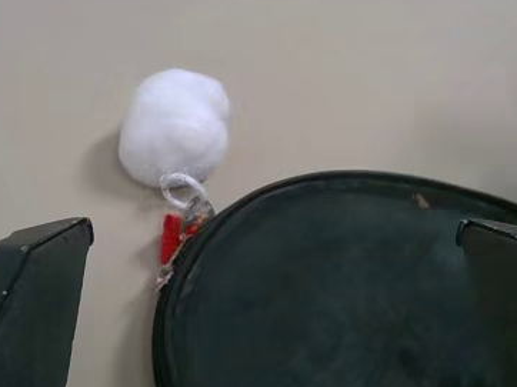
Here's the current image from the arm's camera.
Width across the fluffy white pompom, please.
around 5.0 cm
